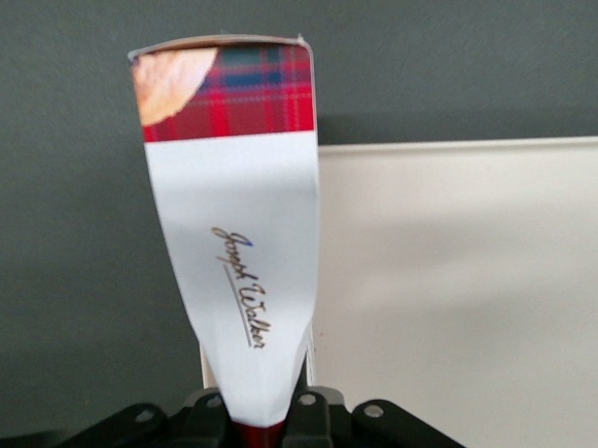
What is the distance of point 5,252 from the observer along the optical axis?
0.236 m

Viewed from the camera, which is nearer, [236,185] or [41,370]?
[236,185]

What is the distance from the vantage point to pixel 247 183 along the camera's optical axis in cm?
9.7

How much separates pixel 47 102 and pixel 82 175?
43mm

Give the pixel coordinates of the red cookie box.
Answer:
[233,231]

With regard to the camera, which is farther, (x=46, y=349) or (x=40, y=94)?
(x=46, y=349)

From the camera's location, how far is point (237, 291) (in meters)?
0.105

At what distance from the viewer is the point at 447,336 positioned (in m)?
0.265

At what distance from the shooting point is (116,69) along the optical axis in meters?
0.227

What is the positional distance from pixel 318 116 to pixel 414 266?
11.2 cm

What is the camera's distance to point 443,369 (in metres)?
0.268

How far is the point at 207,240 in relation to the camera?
0.101m

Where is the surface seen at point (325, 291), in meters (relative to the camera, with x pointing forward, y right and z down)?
(0.254, 0.017, 0.043)

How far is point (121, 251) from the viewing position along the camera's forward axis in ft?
0.794

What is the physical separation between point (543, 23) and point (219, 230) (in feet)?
0.830

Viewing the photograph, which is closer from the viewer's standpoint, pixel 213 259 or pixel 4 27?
pixel 213 259

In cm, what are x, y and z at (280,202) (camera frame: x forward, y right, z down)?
(9.8, -0.5, -0.5)

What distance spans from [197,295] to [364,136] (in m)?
0.170
